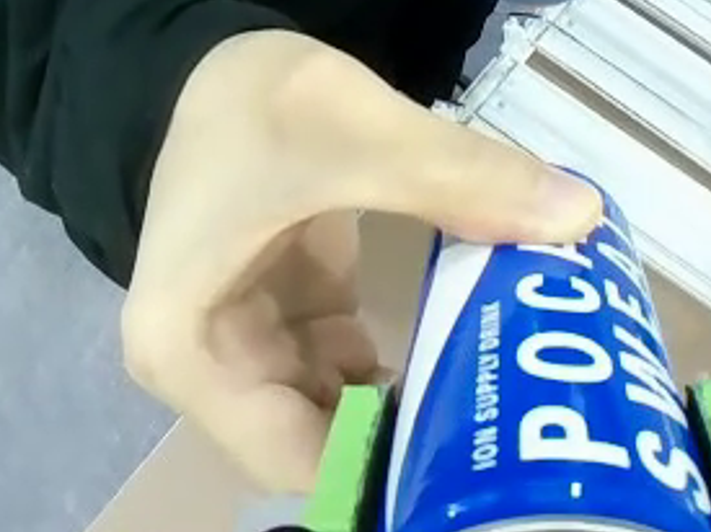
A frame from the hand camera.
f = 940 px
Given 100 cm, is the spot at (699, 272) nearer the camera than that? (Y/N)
Y.
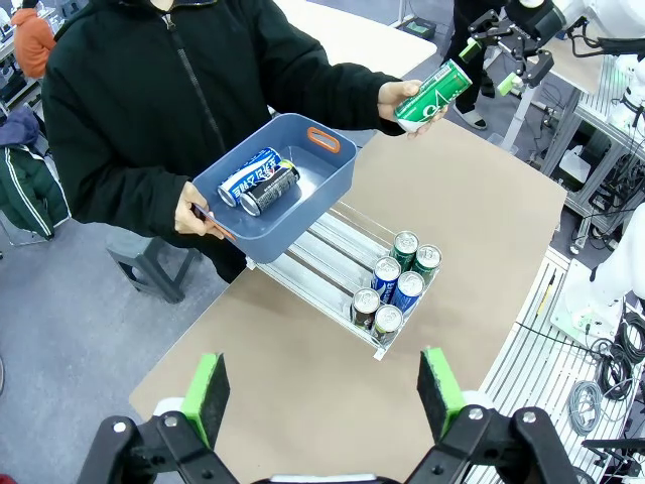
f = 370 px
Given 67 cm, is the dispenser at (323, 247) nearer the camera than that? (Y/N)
N.
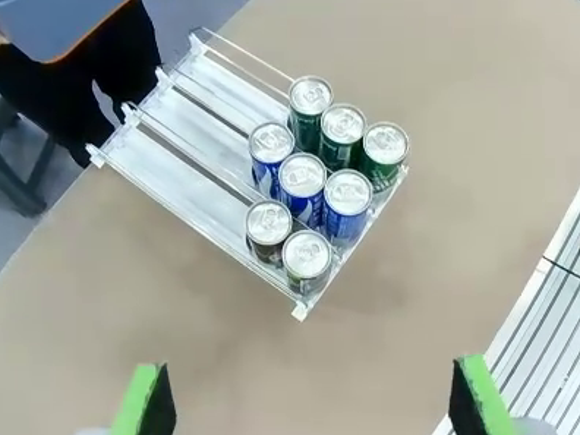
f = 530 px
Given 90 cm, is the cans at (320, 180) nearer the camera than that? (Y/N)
Y.
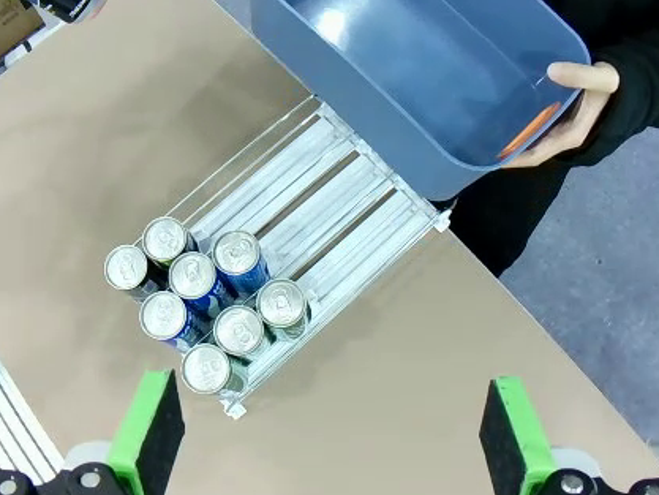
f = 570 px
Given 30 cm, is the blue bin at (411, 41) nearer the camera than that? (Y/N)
N.
